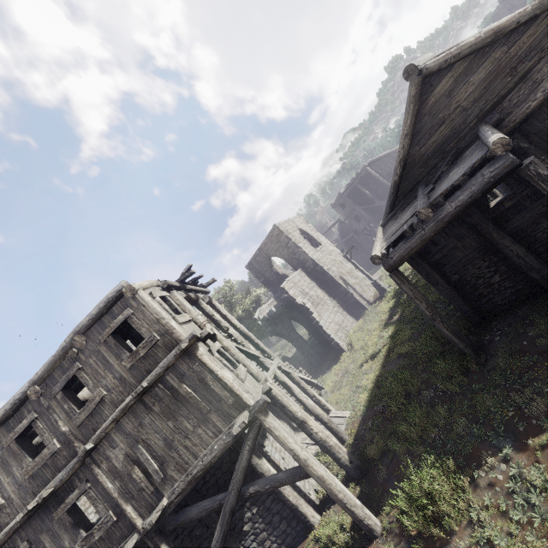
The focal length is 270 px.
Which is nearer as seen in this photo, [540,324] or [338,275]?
[540,324]

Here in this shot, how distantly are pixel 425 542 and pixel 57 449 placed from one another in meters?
10.3

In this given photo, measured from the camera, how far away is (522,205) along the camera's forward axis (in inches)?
338

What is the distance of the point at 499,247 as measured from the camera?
9.11 meters

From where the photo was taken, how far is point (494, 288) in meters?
10.0

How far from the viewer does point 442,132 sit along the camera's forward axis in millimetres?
8938

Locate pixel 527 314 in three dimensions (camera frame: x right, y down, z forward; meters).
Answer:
(8.27, 1.32, 8.92)

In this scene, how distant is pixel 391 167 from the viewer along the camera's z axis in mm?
35250

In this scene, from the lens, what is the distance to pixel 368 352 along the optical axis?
691 inches

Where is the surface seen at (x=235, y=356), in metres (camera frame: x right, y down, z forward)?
(-1.48, 3.14, 10.40)

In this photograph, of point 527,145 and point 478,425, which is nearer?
point 478,425

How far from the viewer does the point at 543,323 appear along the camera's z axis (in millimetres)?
7629

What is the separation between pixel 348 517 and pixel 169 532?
6.47 m

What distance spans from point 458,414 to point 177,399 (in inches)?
330

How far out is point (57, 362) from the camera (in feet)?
28.8

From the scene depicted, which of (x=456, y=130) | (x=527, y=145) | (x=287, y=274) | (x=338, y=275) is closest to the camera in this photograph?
(x=527, y=145)

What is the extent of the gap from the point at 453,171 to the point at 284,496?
39.6 feet

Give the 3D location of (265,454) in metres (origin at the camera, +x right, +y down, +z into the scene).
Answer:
(-0.34, 6.90, 10.48)

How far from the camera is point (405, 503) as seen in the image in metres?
6.65

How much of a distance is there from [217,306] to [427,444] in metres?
11.0

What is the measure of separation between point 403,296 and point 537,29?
16105mm

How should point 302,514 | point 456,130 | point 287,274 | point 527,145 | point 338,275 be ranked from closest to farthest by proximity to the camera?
point 527,145
point 456,130
point 302,514
point 338,275
point 287,274

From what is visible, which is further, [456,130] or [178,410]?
[456,130]
